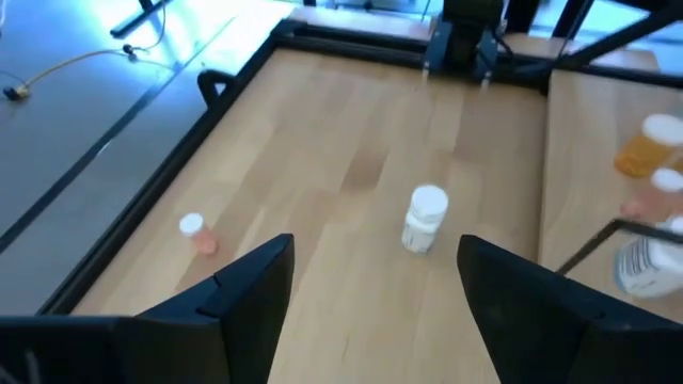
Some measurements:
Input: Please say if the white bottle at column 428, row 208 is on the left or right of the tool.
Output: Right
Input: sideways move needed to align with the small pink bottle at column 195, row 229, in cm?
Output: Left 17.8 cm
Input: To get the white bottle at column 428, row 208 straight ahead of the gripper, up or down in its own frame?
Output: Down
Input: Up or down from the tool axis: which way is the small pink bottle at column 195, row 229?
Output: Down
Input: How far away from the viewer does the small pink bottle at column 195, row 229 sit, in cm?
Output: 38.7 cm
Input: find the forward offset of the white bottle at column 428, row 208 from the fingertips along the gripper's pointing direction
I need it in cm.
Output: 24.2 cm
